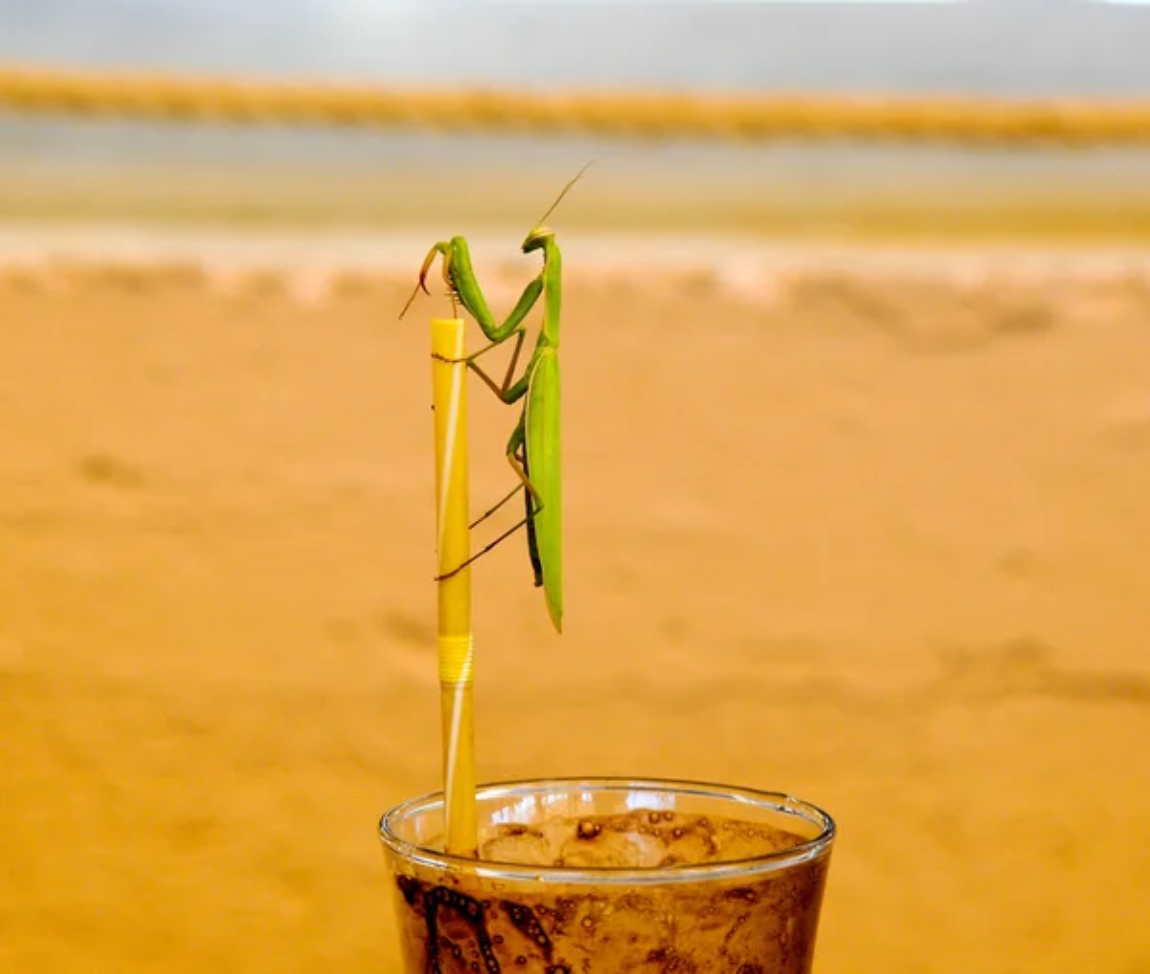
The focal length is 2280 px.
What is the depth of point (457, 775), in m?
0.406
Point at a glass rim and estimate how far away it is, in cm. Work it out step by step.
Pixel: (618, 873)
Edges: (380, 834), (832, 831)
Size in pixels = √((832 - 380)² + (834 - 831)²) = 452 px
True size ≈ 7.9 cm
Distance = focal length × true size / size in pixels = 2280 × 7.9 / 452 = 39.8 cm
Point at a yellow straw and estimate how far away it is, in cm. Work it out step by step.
Pixel: (459, 583)
Edges: (447, 319), (462, 852)
Size in pixels = √((462 - 447)² + (852 - 319)²) = 533 px
True size ≈ 9.4 cm
Distance = focal length × true size / size in pixels = 2280 × 9.4 / 533 = 40.2 cm
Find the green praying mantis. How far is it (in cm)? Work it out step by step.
Pixel: (529, 386)
Edges: (556, 631), (564, 186)
Size in pixels = √((564 - 556)² + (631 - 186)²) = 445 px
True size ≈ 8.2 cm
Distance = focal length × true size / size in pixels = 2280 × 8.2 / 445 = 42.0 cm
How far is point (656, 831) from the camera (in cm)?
43.9
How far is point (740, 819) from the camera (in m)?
0.433
